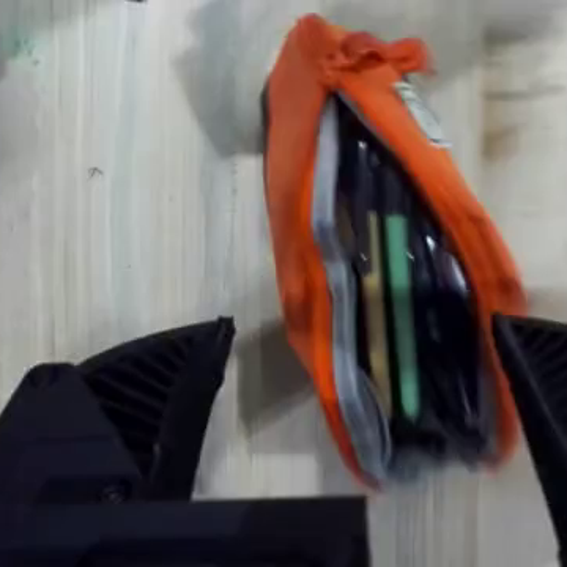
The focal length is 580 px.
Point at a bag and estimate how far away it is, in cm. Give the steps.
Pixel: (399, 276)
Endpoints: (353, 33), (433, 462)
Apparent size = √((433 − 353)² + (462 − 33)²) = 436 px
Real size ≈ 20.3 cm
Depth = focal length × real size / apparent size = 580 × 20.3 / 436 = 27.0 cm
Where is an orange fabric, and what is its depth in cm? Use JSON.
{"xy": [331, 60], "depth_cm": 22.6}
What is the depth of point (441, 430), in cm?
27.4
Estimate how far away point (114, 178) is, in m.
0.337
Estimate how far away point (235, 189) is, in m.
0.329
